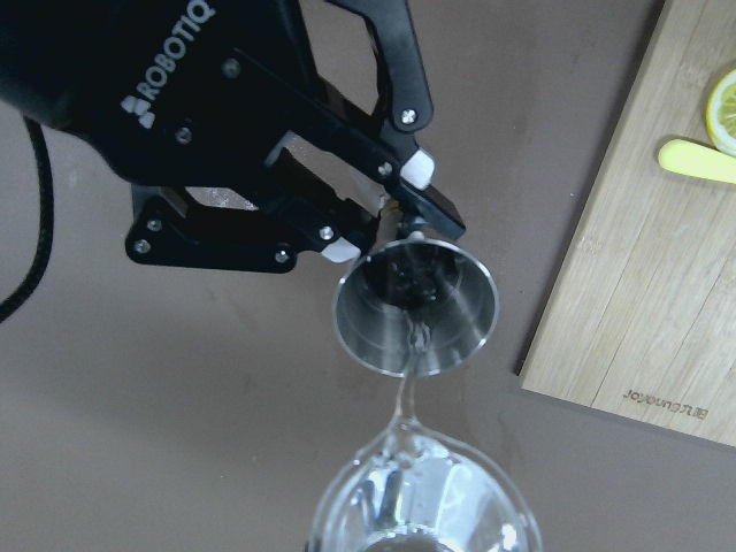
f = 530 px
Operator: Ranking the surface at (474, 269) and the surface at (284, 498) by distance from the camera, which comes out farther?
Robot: the surface at (284, 498)
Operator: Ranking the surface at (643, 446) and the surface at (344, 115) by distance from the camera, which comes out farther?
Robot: the surface at (643, 446)
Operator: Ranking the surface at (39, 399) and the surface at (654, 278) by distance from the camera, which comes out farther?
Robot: the surface at (39, 399)
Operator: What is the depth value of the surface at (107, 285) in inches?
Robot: 20.8 inches
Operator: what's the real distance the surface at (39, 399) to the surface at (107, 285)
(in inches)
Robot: 7.6 inches
